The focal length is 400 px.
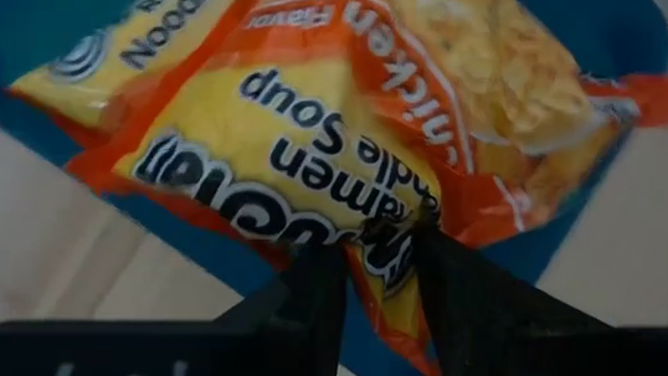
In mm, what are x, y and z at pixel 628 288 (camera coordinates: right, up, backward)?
(121, -41, -159)

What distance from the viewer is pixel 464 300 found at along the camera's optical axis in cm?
7.3

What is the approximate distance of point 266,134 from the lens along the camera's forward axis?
7.8 cm

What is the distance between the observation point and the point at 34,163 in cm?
18.3

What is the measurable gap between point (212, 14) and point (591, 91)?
109 mm

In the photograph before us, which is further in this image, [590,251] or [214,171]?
[590,251]

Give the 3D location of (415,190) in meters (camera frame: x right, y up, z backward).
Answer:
(0.018, -0.001, -0.088)

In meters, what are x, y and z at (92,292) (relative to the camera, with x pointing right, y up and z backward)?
(-0.105, -0.045, -0.179)

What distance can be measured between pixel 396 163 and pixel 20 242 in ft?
0.597

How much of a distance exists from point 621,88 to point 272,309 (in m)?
0.095

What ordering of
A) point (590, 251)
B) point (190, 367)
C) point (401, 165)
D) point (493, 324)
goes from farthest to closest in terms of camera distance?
point (590, 251) → point (401, 165) → point (493, 324) → point (190, 367)

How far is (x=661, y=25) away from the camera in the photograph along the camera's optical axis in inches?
3.95

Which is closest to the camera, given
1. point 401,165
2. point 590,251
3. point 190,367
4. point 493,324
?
point 190,367

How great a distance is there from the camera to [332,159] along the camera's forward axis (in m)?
0.079

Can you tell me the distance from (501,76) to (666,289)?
0.138 metres

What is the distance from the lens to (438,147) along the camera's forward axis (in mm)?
90

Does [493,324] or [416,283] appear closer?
[493,324]

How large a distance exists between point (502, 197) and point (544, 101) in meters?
0.025

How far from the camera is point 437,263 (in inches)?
3.39

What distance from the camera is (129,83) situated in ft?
0.389

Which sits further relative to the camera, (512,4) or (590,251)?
(590,251)

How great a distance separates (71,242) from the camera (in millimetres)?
180

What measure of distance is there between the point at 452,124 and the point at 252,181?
0.045m
